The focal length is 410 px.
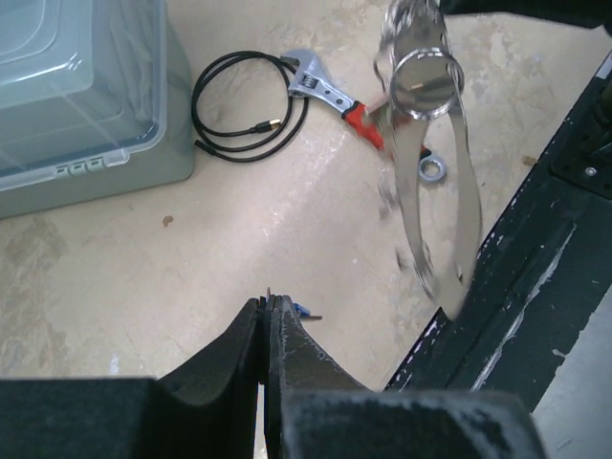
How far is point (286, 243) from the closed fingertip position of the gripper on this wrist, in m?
0.320

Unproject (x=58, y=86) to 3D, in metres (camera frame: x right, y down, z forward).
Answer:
(-0.206, -0.119, 0.335)

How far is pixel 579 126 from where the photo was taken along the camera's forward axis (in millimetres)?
442

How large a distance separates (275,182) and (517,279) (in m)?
0.279

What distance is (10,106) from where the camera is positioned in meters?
0.348

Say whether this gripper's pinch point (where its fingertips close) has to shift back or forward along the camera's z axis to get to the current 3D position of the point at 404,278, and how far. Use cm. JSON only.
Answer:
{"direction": "forward", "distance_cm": 28.6}

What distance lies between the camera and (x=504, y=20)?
0.509 m

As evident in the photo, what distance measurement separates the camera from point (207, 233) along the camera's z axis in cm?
48.8

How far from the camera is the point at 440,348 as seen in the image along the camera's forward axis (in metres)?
0.405

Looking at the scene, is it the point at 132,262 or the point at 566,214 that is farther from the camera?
the point at 132,262

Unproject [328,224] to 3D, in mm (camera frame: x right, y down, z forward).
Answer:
(25, -6, 466)

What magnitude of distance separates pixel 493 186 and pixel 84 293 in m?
0.491

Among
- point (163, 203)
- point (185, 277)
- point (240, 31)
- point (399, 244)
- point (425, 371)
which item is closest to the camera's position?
point (425, 371)

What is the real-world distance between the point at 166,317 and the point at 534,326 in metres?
0.381

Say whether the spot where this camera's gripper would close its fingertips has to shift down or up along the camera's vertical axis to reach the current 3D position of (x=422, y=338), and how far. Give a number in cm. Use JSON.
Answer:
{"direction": "down", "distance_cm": 8.2}

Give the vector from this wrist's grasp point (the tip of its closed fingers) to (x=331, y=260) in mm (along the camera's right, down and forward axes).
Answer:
(40, 9, 305)

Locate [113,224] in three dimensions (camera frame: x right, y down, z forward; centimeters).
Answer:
(-24.6, -0.7, 51.6)

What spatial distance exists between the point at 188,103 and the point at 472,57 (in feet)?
1.183

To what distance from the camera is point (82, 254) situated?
511 mm

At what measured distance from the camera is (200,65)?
0.572 m

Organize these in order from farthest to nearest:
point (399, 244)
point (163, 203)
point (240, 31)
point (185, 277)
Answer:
point (240, 31)
point (163, 203)
point (185, 277)
point (399, 244)

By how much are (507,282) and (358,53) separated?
331 mm

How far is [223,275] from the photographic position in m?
0.468

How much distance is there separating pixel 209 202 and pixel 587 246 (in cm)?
40.5

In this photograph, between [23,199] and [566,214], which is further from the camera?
[23,199]

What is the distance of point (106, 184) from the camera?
47.9 centimetres
